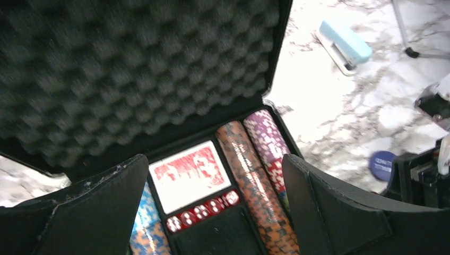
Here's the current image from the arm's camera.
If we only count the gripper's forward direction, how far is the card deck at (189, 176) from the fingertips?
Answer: 66 millimeters
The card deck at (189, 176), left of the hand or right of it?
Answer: Left
